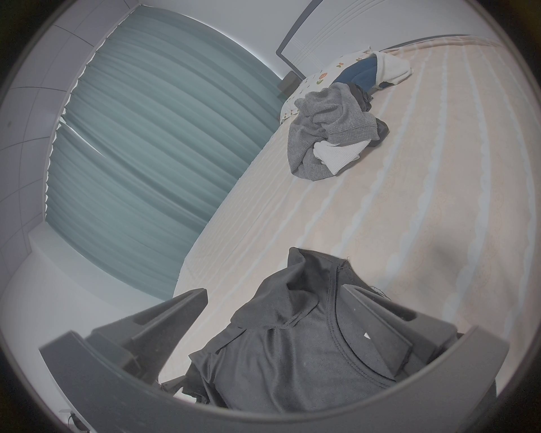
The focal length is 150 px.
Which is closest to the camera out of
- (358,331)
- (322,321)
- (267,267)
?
(358,331)

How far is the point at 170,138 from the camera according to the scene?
1.109 metres

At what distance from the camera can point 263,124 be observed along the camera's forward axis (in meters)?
1.305

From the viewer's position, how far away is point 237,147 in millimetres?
1327

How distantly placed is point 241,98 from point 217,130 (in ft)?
1.279

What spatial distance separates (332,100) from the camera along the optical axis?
0.233 metres

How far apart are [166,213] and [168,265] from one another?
748mm

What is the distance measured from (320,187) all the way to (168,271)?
215.4 cm

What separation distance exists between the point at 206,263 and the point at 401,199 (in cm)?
72.7

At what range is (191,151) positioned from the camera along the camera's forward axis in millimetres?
1219

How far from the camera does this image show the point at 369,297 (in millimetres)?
66

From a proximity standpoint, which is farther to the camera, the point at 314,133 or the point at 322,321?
the point at 314,133

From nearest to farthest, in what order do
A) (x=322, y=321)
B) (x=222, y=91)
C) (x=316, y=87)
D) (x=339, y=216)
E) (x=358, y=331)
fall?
(x=358, y=331) → (x=322, y=321) → (x=339, y=216) → (x=316, y=87) → (x=222, y=91)

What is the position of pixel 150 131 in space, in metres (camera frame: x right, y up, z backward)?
(-1.135, 0.808, -1.015)

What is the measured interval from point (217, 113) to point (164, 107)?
1.719 ft

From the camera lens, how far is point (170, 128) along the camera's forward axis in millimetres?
1071

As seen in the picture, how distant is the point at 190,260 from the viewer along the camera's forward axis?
41.00 inches

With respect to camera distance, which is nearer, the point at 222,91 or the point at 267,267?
the point at 267,267

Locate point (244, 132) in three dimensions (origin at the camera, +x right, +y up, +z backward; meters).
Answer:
(-0.247, 0.811, -1.287)

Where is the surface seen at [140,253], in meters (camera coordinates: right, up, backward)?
(-1.646, -0.464, -1.446)

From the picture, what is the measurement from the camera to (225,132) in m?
1.239

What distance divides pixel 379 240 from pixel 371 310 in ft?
0.422

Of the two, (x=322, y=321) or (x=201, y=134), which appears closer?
(x=322, y=321)
